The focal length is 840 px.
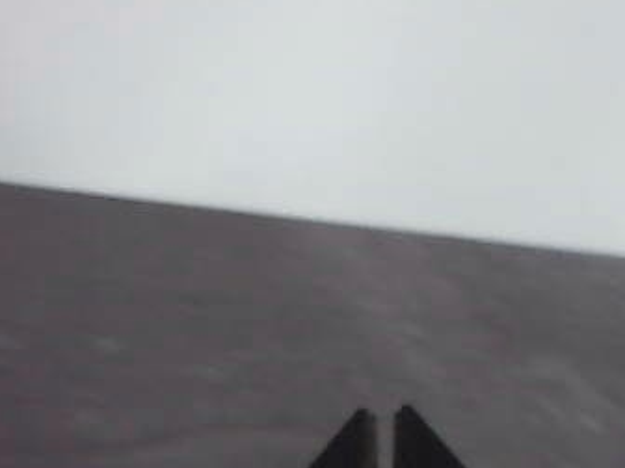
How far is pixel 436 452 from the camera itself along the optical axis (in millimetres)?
106

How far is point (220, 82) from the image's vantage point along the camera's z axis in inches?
29.41

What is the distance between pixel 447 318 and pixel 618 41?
12.90 inches

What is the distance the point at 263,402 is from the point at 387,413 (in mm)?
101

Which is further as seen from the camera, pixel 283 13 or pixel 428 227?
pixel 428 227

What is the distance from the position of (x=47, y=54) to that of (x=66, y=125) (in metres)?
0.064

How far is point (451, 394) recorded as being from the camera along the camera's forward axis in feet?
2.308

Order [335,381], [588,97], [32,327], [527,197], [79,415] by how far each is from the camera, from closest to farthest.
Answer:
1. [79,415]
2. [32,327]
3. [335,381]
4. [588,97]
5. [527,197]

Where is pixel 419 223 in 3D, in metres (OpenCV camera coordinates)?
(0.115, -0.011, 0.901)

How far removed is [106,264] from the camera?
2.320 feet

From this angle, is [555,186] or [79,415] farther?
[555,186]

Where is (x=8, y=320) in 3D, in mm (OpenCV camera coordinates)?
(-213, 61, 620)

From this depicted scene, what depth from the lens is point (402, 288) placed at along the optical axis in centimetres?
81.8

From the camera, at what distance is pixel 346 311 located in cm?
75.5

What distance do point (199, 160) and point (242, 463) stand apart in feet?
1.030

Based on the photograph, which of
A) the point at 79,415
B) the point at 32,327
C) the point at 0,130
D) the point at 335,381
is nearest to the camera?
the point at 79,415

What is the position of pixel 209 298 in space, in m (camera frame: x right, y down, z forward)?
(-0.085, 0.053, 0.713)

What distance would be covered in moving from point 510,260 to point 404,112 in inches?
9.29

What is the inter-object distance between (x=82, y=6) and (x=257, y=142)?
0.632 ft

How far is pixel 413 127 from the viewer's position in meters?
0.824

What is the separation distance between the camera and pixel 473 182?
2.904 feet

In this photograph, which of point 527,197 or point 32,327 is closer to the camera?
point 32,327

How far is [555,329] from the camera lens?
33.20 inches
